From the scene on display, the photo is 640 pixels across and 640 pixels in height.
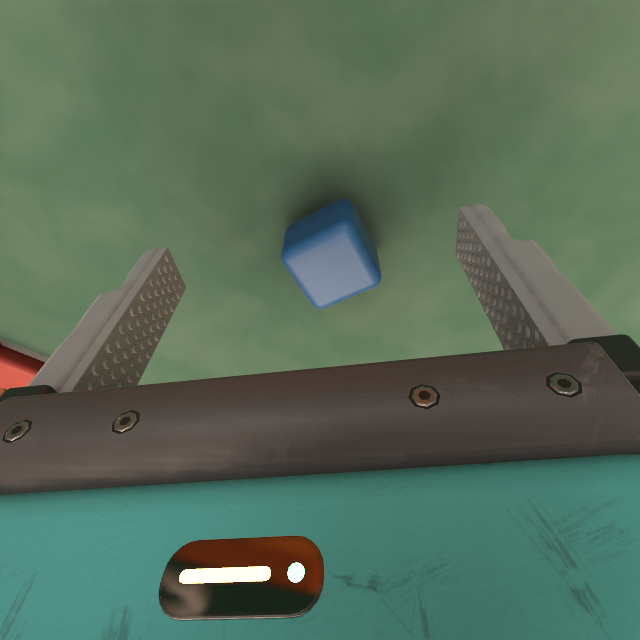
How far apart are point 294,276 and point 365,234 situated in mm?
36

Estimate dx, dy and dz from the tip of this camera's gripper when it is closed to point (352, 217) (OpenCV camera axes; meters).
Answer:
(0.016, -0.014, 0.004)

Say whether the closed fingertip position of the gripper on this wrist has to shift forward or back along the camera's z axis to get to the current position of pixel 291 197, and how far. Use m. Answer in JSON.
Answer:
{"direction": "forward", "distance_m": 0.021}

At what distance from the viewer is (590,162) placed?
0.159 m

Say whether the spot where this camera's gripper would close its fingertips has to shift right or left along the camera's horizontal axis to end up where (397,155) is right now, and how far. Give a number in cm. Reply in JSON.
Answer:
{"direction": "right", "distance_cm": 3.6}

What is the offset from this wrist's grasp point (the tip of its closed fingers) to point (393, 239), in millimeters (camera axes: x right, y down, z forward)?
(39, -11, 33)

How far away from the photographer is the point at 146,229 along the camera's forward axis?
18.2cm

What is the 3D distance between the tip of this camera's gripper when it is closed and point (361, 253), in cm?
2.1

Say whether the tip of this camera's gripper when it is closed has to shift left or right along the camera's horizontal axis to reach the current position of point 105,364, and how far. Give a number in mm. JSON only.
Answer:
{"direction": "left", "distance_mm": 56}

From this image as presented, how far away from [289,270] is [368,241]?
1.45 inches

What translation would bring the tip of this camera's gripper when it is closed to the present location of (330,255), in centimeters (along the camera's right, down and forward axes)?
(0.8, 0.1, 0.5)

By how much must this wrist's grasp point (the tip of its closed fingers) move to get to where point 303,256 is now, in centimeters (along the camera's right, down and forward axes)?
(-0.3, 0.2, 0.5)

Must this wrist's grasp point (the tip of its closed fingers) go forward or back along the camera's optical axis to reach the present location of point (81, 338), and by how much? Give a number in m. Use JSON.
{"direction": "back", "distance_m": 0.041}

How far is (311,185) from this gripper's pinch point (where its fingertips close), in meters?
0.036

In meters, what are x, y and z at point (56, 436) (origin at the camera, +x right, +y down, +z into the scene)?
(-0.045, 0.020, 0.065)

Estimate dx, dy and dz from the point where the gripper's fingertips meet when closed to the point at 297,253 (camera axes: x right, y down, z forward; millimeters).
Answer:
(-6, 0, 5)

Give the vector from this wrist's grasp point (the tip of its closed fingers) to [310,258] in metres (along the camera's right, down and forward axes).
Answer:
(-0.001, 0.002, 0.006)

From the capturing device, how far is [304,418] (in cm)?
6.0

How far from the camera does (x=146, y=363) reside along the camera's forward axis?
12.7 centimetres

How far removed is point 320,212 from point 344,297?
0.127 feet
